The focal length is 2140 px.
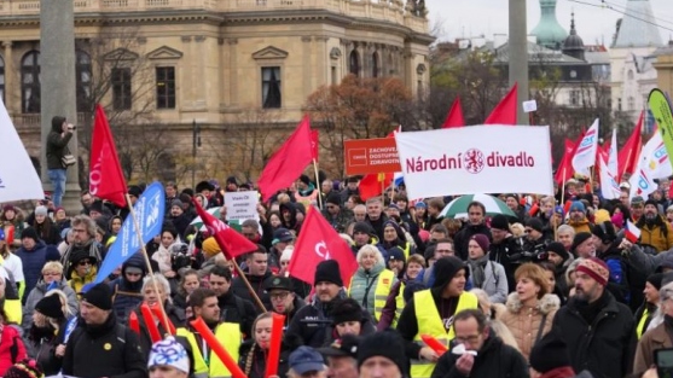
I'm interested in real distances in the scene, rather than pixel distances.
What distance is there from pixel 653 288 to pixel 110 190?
190 inches

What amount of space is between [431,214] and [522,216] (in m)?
1.07

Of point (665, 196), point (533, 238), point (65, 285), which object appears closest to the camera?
point (65, 285)

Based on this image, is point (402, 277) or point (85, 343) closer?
point (85, 343)

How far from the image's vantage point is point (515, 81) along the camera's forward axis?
27.3 m

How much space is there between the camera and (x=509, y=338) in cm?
1050

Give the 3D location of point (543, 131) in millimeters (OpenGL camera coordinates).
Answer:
(1889, 530, -19648)

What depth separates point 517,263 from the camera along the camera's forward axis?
17.5 meters

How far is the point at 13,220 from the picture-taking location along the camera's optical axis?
24.3m

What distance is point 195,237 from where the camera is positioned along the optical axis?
2186 centimetres

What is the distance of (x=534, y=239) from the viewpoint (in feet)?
63.1

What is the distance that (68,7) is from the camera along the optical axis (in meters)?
25.8

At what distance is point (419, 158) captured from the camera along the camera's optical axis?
20.1 meters

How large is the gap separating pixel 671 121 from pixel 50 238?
21.6 feet

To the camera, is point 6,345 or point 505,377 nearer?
point 505,377

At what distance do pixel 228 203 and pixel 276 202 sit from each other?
524 cm

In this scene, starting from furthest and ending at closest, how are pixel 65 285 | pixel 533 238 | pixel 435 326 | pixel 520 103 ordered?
pixel 520 103, pixel 533 238, pixel 65 285, pixel 435 326

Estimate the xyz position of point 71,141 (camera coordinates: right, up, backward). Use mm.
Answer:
(-3293, 587, -26617)

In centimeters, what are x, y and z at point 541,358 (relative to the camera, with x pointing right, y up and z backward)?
(90, -74, -936)

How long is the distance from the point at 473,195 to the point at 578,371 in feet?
32.9

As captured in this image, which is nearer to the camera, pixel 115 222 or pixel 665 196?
pixel 115 222

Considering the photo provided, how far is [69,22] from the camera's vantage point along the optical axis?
25.9 meters

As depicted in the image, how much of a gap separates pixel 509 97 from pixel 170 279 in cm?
810
